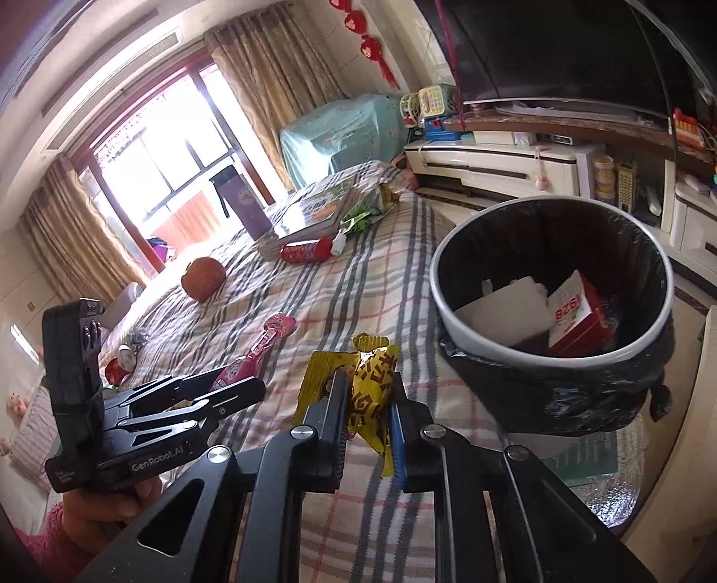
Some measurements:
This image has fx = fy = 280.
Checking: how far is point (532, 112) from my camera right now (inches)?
29.4in
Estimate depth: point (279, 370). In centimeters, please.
24.6cm
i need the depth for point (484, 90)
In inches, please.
37.8in
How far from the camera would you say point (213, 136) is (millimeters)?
2917mm
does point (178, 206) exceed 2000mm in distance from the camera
Yep
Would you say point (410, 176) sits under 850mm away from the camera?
Nope
